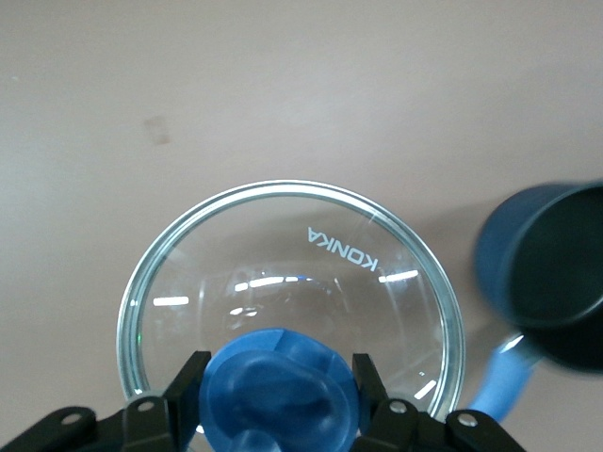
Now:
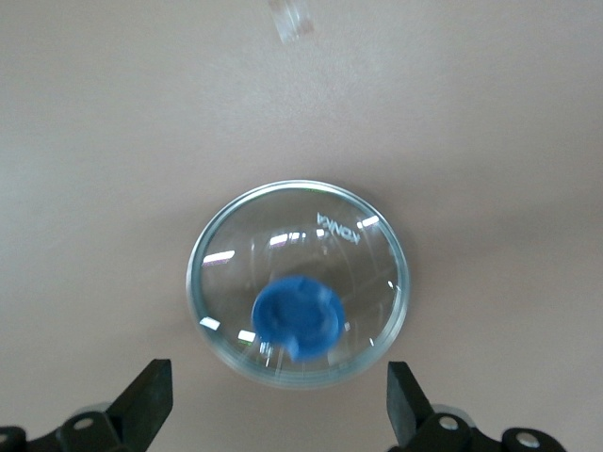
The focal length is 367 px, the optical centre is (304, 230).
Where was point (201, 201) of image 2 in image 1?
[93, 240]
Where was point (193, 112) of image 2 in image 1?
[93, 183]
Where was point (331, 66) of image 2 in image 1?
[179, 165]
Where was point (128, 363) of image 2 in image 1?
[37, 342]
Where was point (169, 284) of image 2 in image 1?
[69, 291]
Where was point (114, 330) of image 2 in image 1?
[30, 318]
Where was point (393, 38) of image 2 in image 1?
[218, 152]
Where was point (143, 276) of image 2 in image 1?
[53, 283]
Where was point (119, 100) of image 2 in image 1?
[48, 170]
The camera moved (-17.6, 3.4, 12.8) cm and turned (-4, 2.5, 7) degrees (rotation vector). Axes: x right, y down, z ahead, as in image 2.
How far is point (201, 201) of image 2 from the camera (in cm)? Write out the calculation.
Same point in image 1: (93, 240)
Lens distortion: small
Without the rotation = (93, 240) rotated by (4, -2.5, -7) degrees = (73, 242)
Parallax in x = 73 − 201 = -128 px
Pixels from centre = 73 − 304 = -231 px
Depth = (focal length × move right − pixels from centre × move ahead) / parallax = (367 × (-17.6) − (-231) × 12.8) / (-128) = (-6459.2 − (-2956.8)) / (-128) = -3502.4 / (-128) = 27.4 cm
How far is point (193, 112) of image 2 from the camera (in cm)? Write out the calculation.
Same point in image 1: (93, 183)
Lens distortion: small
Without the rotation = (93, 183) rotated by (4, -2.5, -7) degrees = (63, 183)
Parallax in x = 63 − 193 = -130 px
Pixels from centre = 63 − 304 = -241 px
Depth = (focal length × move right − pixels from centre × move ahead) / parallax = (367 × (-17.6) − (-241) × 12.8) / (-130) = (-6459.2 − (-3084.8)) / (-130) = -3374.4 / (-130) = 26.0 cm
